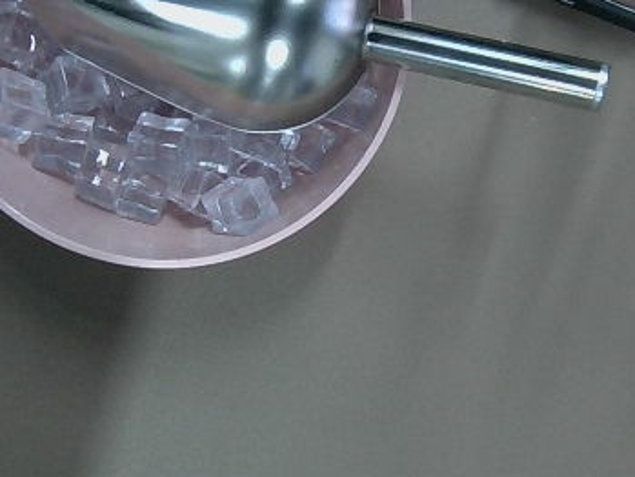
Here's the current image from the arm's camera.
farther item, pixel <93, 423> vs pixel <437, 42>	pixel <93, 423>
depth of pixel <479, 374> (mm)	443
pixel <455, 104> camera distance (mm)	438
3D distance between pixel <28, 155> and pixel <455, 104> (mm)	212
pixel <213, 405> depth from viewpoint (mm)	436
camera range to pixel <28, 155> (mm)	375
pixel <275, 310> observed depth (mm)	436
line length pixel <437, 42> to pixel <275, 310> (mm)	175
